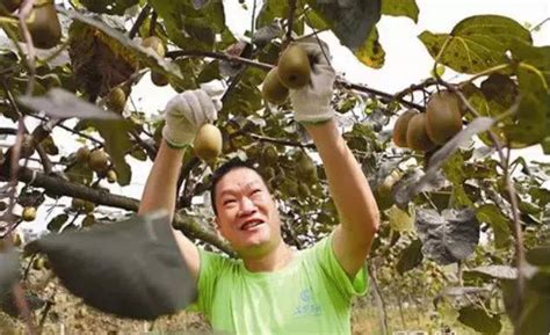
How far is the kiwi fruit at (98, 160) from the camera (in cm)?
226.6
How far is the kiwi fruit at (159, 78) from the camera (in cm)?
159.6
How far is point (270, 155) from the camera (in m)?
2.631
